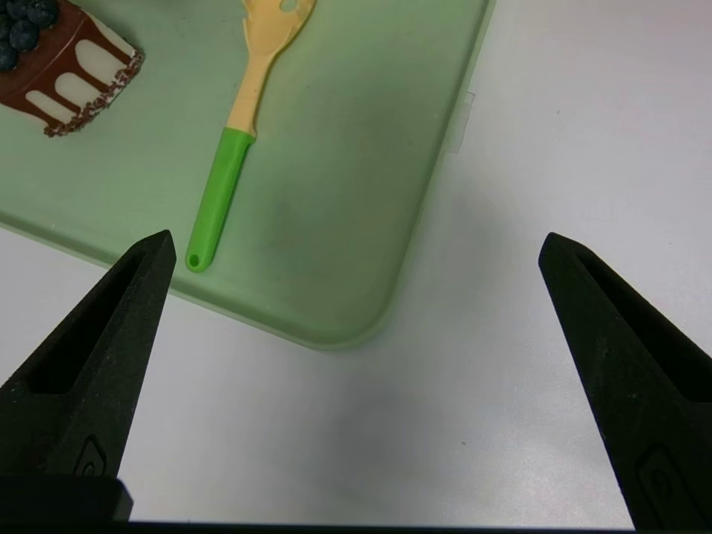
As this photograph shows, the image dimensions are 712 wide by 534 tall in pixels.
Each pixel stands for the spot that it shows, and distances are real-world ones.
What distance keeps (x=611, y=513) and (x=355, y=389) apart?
11.8cm

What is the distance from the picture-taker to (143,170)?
0.268 meters

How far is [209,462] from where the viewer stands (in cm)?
24.5

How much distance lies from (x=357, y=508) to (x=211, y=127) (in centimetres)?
21.1

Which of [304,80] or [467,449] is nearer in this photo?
[467,449]

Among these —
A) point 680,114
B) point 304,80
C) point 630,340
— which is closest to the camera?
point 630,340

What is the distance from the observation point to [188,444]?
0.814ft

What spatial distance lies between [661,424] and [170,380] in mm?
235

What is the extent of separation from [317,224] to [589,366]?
16.9cm

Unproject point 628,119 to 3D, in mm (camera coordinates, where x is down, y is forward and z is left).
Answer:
(-65, 223, -120)

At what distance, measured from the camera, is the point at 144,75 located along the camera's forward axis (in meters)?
0.274

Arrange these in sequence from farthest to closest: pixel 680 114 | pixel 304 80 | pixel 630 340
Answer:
pixel 304 80 → pixel 680 114 → pixel 630 340

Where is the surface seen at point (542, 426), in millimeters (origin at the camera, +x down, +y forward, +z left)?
(70, 217, -81)

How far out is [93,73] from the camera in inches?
10.01

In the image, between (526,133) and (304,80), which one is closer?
(526,133)

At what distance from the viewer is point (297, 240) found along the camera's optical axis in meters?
0.246

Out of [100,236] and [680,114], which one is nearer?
[680,114]

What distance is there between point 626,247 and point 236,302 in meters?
0.185

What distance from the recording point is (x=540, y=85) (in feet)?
0.760

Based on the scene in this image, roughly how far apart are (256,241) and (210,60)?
0.109 metres

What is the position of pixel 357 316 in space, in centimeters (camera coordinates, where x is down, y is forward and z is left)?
(2.4, 23.7, 0.0)

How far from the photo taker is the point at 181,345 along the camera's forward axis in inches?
10.01

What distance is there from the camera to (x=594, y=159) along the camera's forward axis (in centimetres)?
22.4
